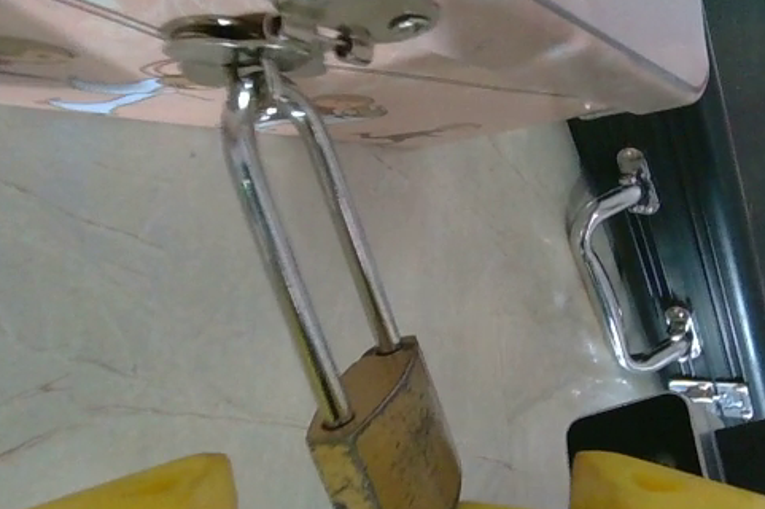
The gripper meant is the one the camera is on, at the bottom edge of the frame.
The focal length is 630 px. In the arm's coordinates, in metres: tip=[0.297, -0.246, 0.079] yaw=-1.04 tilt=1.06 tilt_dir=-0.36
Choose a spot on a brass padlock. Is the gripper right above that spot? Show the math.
Brass padlock: pixel (379, 441)
Where the gripper would land: (401, 488)
Error right in the picture ≈ -0.007 m
Error up in the picture ≈ 0.008 m
Picture right, in the arm's axes = (cos(yaw), sin(yaw)) = (cos(-1.04), sin(-1.04)) = (0.506, -0.862)
Picture up, in the arm's axes = (-sin(yaw), cos(yaw)) = (0.862, 0.506)
Move = error right * picture right + error up * picture up = -0.007 * (0.506, -0.862) + 0.008 * (0.862, 0.506) = (0.003, 0.010) m
Goal = tip + move = (0.297, -0.246) + (0.003, 0.010) = (0.300, -0.236) m
Length of the move = sqrt(0.003^2 + 0.010^2) = 0.010 m
Lined up (within 0.02 m)? 0.010 < 0.02, so yes
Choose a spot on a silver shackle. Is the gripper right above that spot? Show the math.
Silver shackle: pixel (258, 89)
Where the gripper would land: (401, 488)
Error right in the picture ≈ -0.024 m
Error up in the picture ≈ 0.054 m
Picture right, in the arm's axes = (cos(yaw), sin(yaw)) = (cos(-1.04), sin(-1.04)) = (0.506, -0.862)
Picture up, in the arm's axes = (-sin(yaw), cos(yaw)) = (0.862, 0.506)
Move = error right * picture right + error up * picture up = -0.024 * (0.506, -0.862) + 0.054 * (0.862, 0.506) = (0.034, 0.048) m
Goal = tip + move = (0.297, -0.246) + (0.034, 0.048) = (0.331, -0.198) m
Length of the move = sqrt(0.034^2 + 0.048^2) = 0.059 m
Lined up (within 0.02 m)? 0.059 >= 0.02, so no
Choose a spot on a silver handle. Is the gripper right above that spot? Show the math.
Silver handle: pixel (636, 194)
Where the gripper would land: (401, 488)
Error right in the picture ≈ 0.207 m
Error up in the picture ≈ 0.082 m
Picture right, in the arm's axes = (cos(yaw), sin(yaw)) = (cos(-1.04), sin(-1.04)) = (0.506, -0.862)
Picture up, in the arm's axes = (-sin(yaw), cos(yaw)) = (0.862, 0.506)
Move = error right * picture right + error up * picture up = 0.207 * (0.506, -0.862) + 0.082 * (0.862, 0.506) = (0.175, -0.137) m
Goal = tip + move = (0.297, -0.246) + (0.175, -0.137) = (0.472, -0.383) m
Length of the move = sqrt(0.175^2 + (-0.137)^2) = 0.222 m
Lined up (within 0.02 m)? 0.222 >= 0.02, so no
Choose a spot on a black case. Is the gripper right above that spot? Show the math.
Black case: pixel (721, 248)
Where the gripper would land: (401, 488)
Error right in the picture ≈ 0.246 m
Error up in the picture ≈ 0.060 m
Picture right, in the arm's axes = (cos(yaw), sin(yaw)) = (cos(-1.04), sin(-1.04)) = (0.506, -0.862)
Picture up, in the arm's axes = (-sin(yaw), cos(yaw)) = (0.862, 0.506)
Move = error right * picture right + error up * picture up = 0.246 * (0.506, -0.862) + 0.060 * (0.862, 0.506) = (0.176, -0.182) m
Goal = tip + move = (0.297, -0.246) + (0.176, -0.182) = (0.473, -0.428) m
Length of the move = sqrt(0.176^2 + (-0.182)^2) = 0.253 m
Lined up (within 0.02 m)? 0.253 >= 0.02, so no
